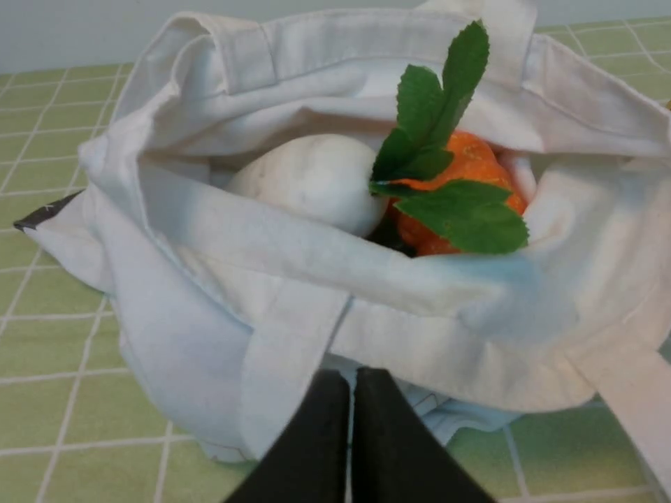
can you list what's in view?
white cloth bag, pale rounded item, orange item, green leaves, green tiles, dark gripper
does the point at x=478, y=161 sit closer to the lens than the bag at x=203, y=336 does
no
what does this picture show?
an open white cloth bag with a few produce-like items inside sits on a green tiled surface, with a dark gripper at the bottom edge.
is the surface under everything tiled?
yes, it's tiled
